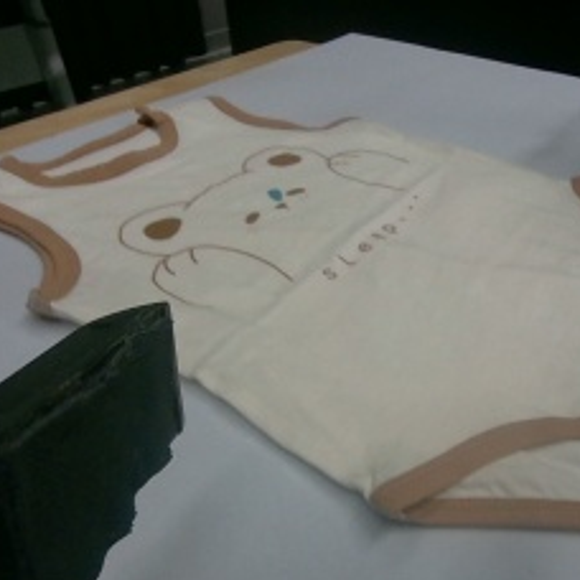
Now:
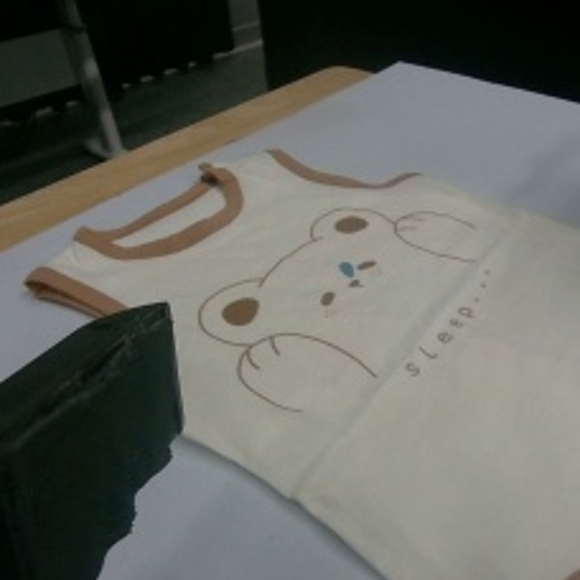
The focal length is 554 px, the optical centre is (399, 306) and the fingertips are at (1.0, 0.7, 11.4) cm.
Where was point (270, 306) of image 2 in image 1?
[193, 224]
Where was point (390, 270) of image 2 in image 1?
[318, 196]
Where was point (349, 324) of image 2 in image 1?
[271, 238]
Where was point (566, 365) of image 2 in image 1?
[484, 269]
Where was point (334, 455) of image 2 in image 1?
[238, 341]
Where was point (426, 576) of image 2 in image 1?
[318, 440]
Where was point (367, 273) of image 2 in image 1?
[295, 198]
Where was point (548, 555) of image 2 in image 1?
[445, 423]
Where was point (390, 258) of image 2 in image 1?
[320, 186]
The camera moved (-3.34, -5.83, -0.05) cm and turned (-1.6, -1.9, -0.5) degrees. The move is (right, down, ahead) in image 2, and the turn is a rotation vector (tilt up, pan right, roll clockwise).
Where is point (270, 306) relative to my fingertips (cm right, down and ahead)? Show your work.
Match in image 1: (193, 224)
Lens distortion: small
Corrected for the turn = (193, 224) rotated by (1.6, 1.9, 0.5) degrees = (214, 207)
Parallax in y = 207 - 306 = -99 px
Pixels from centre = 207 - 306 = -99 px
Depth = (focal length × move down - pixels from centre × move ahead) / parallax = (554 × (-5.83) - (-99) × (-0.05)) / (-99) = (-3229.82 - 4.95) / (-99) = -3234.77 / (-99) = 32.7 cm
Right of the camera = (x - centre x) × depth / focal length = (270 - 399) × 32.7 / 554 = -7.6 cm
Down from the camera = (y - centre y) × depth / focal length = (306 - 306) × 32.7 / 554 = 0.0 cm
Offset = (right, down, depth) - fingertips = (-7.6, 0.0, 32.7) - (1.0, 0.7, 11.4) = (-8.6, -0.7, 21.3) cm
Between the fingers? no
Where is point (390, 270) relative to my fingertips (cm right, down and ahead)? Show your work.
Match in image 1: (318, 196)
Lens distortion: small
Corrected for the turn = (318, 196) rotated by (1.6, 1.9, 0.5) degrees = (337, 180)
Parallax in y = 180 - 270 = -90 px
Pixels from centre = 180 - 306 = -126 px
Depth = (focal length × move down - pixels from centre × move ahead) / parallax = (554 × (-5.83) - (-126) × (-0.05)) / (-90) = (-3229.82 - 6.3) / (-90) = -3236.12 / (-90) = 36.0 cm
Right of the camera = (x - centre x) × depth / focal length = (390 - 399) × 36.0 / 554 = -0.6 cm
Down from the camera = (y - centre y) × depth / focal length = (270 - 306) × 36.0 / 554 = -2.3 cm
Offset = (right, down, depth) - fingertips = (-0.6, -2.3, 36.0) - (1.0, 0.7, 11.4) = (-1.6, -3.0, 24.6) cm
Between the fingers? no
